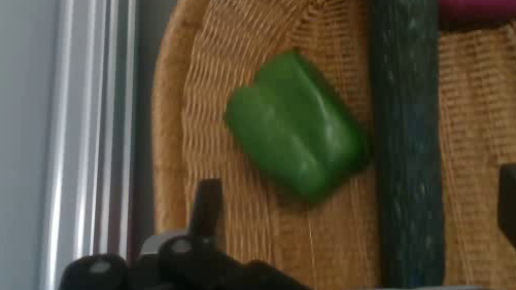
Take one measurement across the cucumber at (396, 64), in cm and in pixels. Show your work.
Real size: about 3.5 cm
Endpoints: (370, 65), (438, 63)
Size in the image = sqrt((438 - 370)^2 + (65 - 63)^2) = 68 px
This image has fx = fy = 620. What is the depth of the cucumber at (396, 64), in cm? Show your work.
Depth = focal length * real size / size in the image = 620 * 3.5 / 68 = 31.9 cm
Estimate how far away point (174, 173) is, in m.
0.391
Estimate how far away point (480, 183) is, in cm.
35.6
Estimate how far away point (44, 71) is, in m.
0.608
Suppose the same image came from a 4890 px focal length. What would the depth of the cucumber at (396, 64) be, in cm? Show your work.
Depth = focal length * real size / size in the image = 4890 * 3.5 / 68 = 251.7 cm
